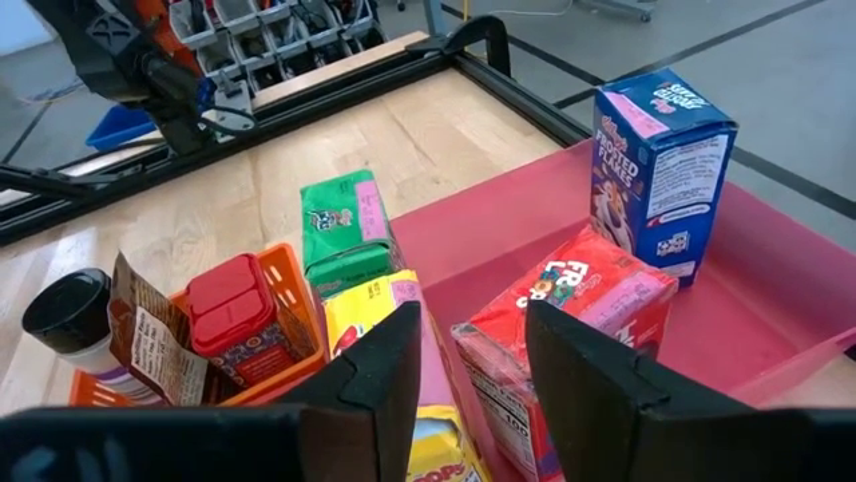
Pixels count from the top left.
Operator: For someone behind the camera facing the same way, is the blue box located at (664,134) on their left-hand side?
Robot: no
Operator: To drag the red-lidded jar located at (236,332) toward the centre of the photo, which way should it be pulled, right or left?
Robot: right
